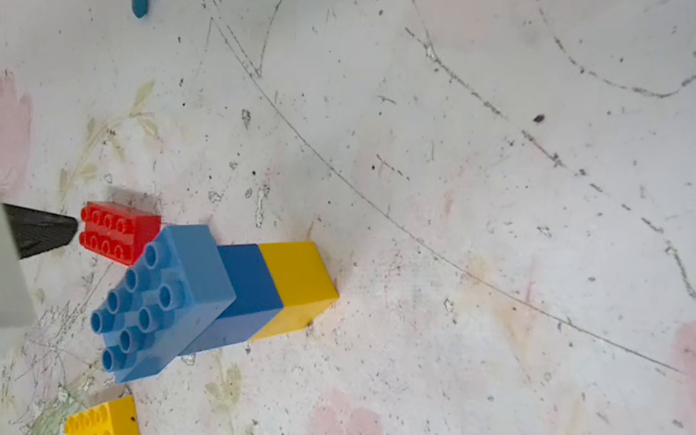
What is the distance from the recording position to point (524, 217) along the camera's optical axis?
22.5 centimetres

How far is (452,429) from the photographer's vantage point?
245 mm

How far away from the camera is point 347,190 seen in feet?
0.919

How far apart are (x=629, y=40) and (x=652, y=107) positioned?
0.93 inches

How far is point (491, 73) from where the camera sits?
234mm

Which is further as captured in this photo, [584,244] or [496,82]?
[496,82]

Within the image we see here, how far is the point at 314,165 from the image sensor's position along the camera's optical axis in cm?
29.3

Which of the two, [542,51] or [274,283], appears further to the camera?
[274,283]

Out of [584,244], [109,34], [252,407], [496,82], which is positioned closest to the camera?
[584,244]

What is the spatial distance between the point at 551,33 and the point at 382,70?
0.078 metres

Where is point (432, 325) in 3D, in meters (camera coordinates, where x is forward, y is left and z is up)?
(0.250, -0.037, -0.044)

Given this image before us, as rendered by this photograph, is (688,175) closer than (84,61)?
Yes

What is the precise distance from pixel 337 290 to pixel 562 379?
0.112m

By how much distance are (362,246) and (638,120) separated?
128 millimetres

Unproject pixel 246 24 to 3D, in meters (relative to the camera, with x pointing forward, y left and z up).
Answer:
(0.325, 0.057, 0.101)

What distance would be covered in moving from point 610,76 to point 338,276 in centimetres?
14.6

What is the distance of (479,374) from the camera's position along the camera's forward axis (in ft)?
0.777

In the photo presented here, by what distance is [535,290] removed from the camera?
222 millimetres

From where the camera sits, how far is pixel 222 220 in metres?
0.339

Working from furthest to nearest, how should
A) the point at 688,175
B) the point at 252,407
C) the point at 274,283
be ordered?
1. the point at 252,407
2. the point at 274,283
3. the point at 688,175

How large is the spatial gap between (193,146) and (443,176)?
17.7 cm

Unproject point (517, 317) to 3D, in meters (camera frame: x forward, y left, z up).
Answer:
(0.226, -0.067, -0.037)

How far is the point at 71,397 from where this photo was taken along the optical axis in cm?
45.8
